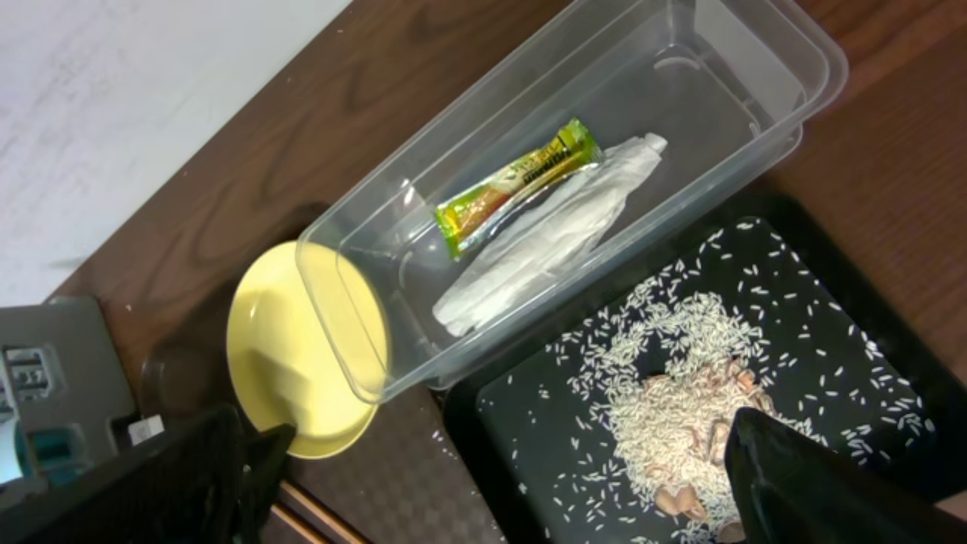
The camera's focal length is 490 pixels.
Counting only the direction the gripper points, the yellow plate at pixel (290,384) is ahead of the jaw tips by 11.5 inches.
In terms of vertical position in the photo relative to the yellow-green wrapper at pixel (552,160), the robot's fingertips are further down.
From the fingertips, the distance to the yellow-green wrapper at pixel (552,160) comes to 11.4 inches.
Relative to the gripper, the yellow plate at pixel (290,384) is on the left.
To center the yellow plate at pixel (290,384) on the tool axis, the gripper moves 6.9 inches left and 8.4 inches down.
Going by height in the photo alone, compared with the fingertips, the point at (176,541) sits lower.
